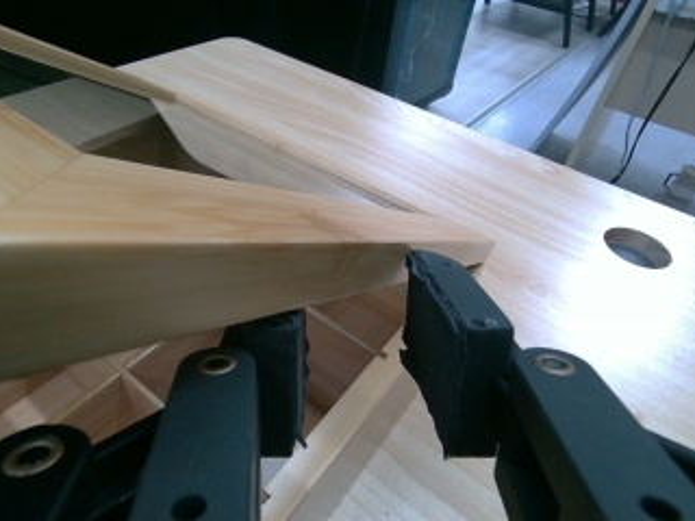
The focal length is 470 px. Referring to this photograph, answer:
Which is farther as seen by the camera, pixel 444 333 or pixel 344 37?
pixel 344 37

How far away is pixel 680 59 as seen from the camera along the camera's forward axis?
1.283 m

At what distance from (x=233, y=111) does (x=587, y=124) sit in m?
1.432

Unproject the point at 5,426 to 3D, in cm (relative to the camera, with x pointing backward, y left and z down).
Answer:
(-21.5, 16.4, 8.0)

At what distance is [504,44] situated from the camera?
2.824 meters

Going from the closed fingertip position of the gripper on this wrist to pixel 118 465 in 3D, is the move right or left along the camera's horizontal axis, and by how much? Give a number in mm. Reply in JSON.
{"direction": "left", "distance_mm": 32}

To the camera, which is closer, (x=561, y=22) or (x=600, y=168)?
(x=600, y=168)

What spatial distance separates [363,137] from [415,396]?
287mm

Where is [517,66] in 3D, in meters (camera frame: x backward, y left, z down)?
(-2.591, -0.913, -1.047)

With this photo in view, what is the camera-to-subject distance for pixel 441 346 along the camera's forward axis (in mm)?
83

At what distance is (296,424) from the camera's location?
0.081m

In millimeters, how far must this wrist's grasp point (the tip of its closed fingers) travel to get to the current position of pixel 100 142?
226

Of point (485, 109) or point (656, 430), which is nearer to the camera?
point (656, 430)

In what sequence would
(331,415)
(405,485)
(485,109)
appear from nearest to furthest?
(331,415) → (405,485) → (485,109)

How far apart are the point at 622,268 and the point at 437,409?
1.114 feet

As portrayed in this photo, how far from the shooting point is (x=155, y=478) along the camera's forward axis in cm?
4.9

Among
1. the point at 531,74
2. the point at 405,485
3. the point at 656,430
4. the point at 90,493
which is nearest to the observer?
the point at 90,493

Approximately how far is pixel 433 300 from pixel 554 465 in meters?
0.035

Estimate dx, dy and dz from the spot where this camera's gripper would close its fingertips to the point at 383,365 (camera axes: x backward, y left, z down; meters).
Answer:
(-0.070, -0.012, 0.034)

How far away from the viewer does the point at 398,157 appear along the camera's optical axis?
0.449 meters

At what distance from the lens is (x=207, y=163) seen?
30.5 cm

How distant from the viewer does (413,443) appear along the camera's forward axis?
240mm

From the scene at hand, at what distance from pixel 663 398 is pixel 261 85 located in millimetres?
467

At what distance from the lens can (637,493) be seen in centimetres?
5.0

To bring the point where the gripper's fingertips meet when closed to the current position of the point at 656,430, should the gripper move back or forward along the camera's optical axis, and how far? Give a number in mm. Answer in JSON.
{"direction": "forward", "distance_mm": 151}

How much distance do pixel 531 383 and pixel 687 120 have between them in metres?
1.622

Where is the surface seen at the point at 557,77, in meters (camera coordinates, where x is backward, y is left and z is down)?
(-2.529, -1.092, -0.961)
